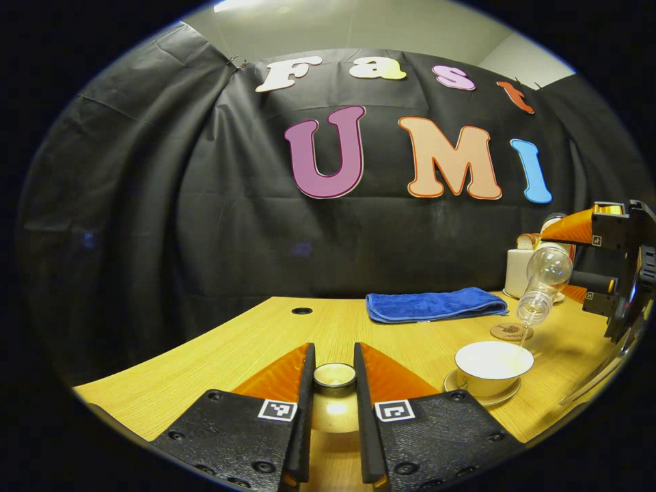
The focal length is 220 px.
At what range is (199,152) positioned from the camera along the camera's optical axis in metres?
0.55

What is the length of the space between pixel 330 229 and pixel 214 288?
0.41 metres

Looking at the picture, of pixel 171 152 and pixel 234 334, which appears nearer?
pixel 234 334

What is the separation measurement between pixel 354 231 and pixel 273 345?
424 mm

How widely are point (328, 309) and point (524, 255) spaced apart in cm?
57.0

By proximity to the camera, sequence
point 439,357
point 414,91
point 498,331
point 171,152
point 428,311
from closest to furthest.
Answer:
point 439,357
point 498,331
point 428,311
point 171,152
point 414,91

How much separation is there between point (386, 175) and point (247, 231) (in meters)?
0.47

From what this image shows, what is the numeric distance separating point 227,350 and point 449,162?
0.74 metres

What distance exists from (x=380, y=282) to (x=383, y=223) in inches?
7.78

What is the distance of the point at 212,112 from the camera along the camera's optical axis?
56.1cm

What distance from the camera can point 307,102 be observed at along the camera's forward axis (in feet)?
2.03

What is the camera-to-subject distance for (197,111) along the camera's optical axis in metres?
0.51

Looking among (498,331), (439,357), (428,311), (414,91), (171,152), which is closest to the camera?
(439,357)

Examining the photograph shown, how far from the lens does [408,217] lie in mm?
589

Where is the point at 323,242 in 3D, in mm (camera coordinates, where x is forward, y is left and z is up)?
(658, 14, 13)

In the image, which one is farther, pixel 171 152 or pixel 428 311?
pixel 171 152

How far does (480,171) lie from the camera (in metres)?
0.51

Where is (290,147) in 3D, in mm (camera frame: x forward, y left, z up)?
(643, 124, 366)

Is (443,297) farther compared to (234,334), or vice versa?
(443,297)

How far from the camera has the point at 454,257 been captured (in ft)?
1.87

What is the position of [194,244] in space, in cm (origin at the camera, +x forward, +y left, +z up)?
(55.5, 39.1, 0.5)

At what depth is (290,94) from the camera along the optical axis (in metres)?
0.63

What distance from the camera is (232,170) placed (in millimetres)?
624
